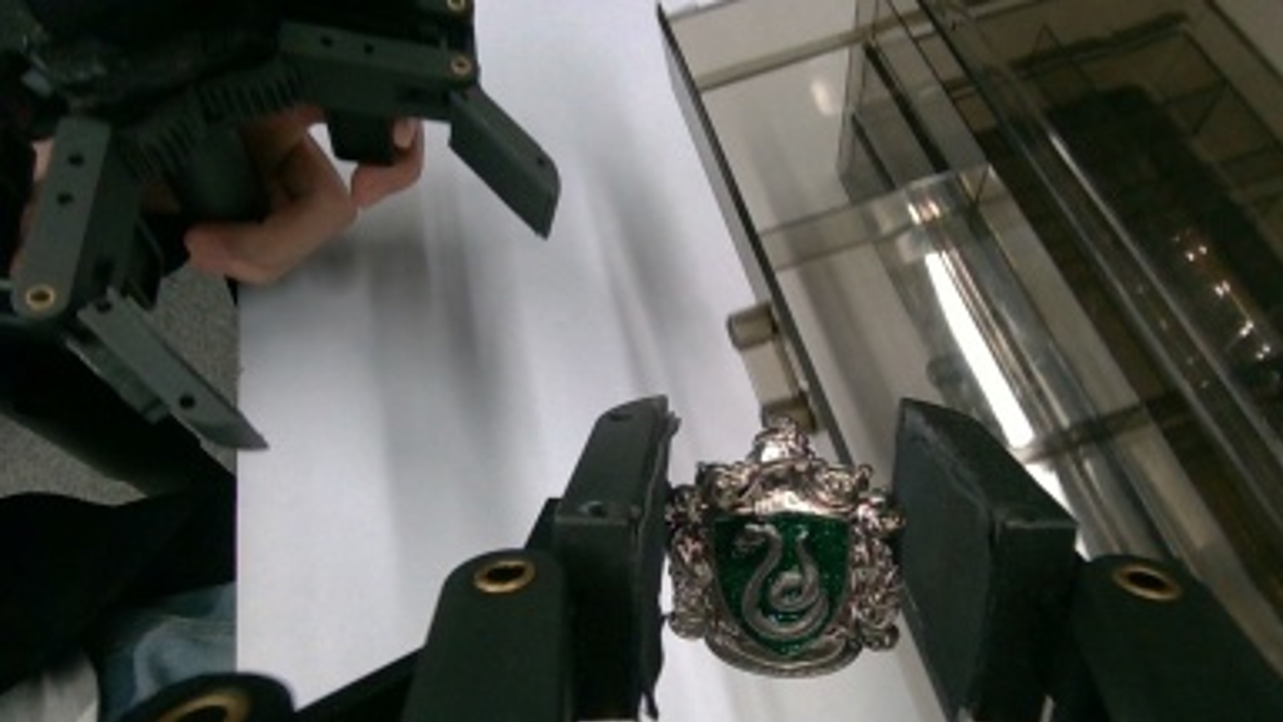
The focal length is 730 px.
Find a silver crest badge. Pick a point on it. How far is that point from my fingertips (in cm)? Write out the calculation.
Where the fingertips would meet: at (764, 457), depth: about 11.2 cm
Silver crest badge: at (783, 576), depth: about 8.3 cm
Forward = object depth - fingertip depth = 8.3 - 11.2 = -2.9 cm
Right of the fingertips: about 0.0 cm
Down from the fingertips: about 1.2 cm
Distance = sqrt(forward^2 + right^2 + down^2) = sqrt((-2.9)^2 + 0.0^2 + 1.2^2) = 3.1 cm
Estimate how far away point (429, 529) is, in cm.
25.3
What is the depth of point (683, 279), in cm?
28.6
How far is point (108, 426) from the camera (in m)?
0.428
